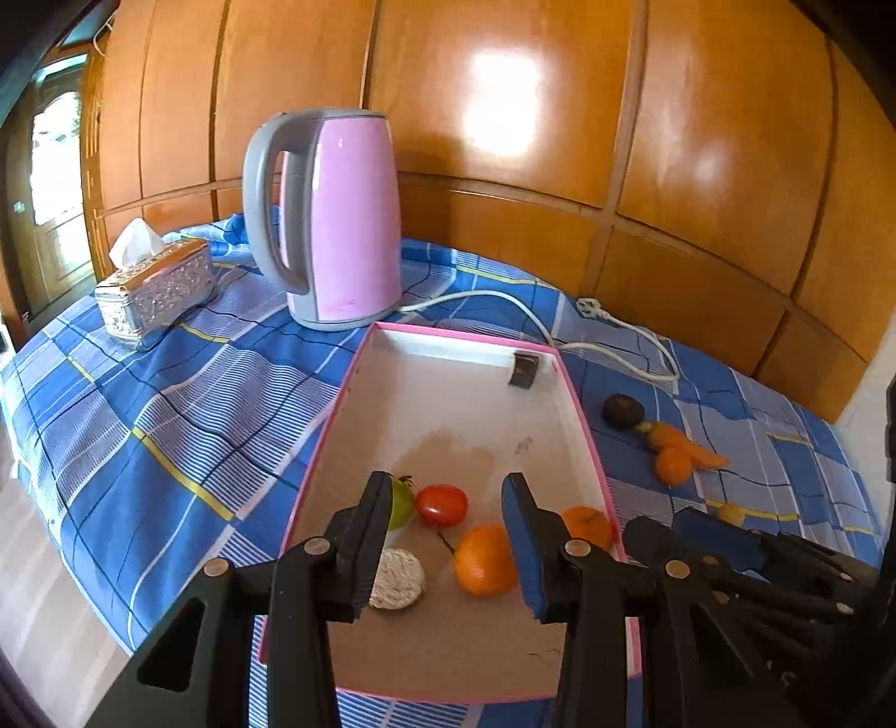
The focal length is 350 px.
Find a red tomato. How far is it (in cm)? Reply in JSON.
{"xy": [440, 507], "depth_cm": 19.3}
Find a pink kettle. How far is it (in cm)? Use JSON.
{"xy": [334, 261], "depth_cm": 31.9}
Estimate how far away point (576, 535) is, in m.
0.175
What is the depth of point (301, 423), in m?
0.258
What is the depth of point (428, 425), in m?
0.270
